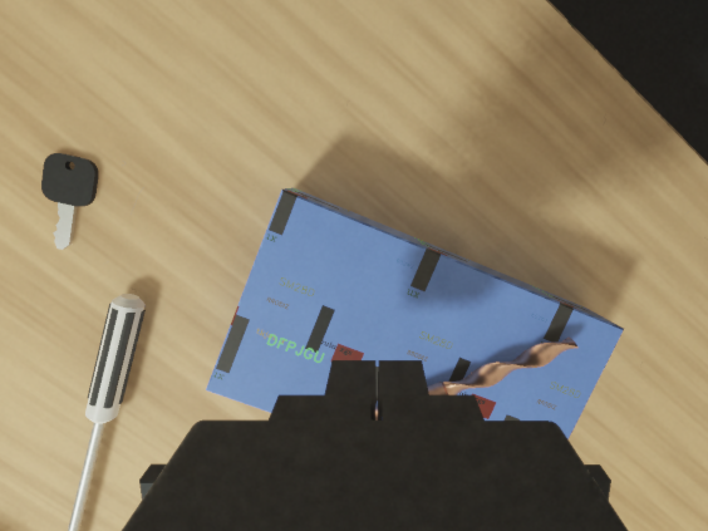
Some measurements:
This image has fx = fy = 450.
(1) Compute the distance along the gripper's forward axis from the finger tips to the drill bit at [502, 368]. Use centimetres. A rough figure will do.
Solution: 3
(2) How far from the tips of my gripper is the key? Use centimetres. A rough figure will do.
Solution: 16
(3) Q: in the tool frame, how should the end effector translate to align with the screwdriver at [107, 392]? Use centimetres. A rough figure will do. Positive means right and up.
Solution: [-12, -3]
(4) What would it take, sideways and vertically, for the arm to point at the spot at pixel [403, 52]? Use centimetres. A rough figure will do. Use signs: + is right and up.
Solution: [1, 12]
